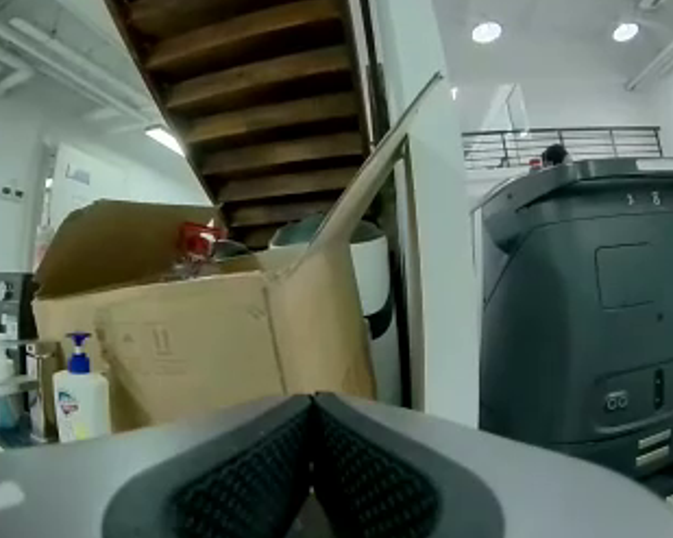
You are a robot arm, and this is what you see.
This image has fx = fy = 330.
The distance from the camera to the dark grey bin at (x=621, y=299) is 56.0 cm.
The distance from the camera to the point at (x=79, y=321) is 41.9 cm.
The distance from the camera to the point at (x=175, y=238) is 80.8 cm.
The distance from the camera to the point at (x=290, y=284) is 35.9 cm.
The distance from the camera to the point at (x=449, y=157) is 56.3 cm.
The distance from the camera to the point at (x=236, y=306) is 35.2 cm.
The nearer to the camera, of the point at (x=517, y=31) and the point at (x=462, y=266), is the point at (x=462, y=266).
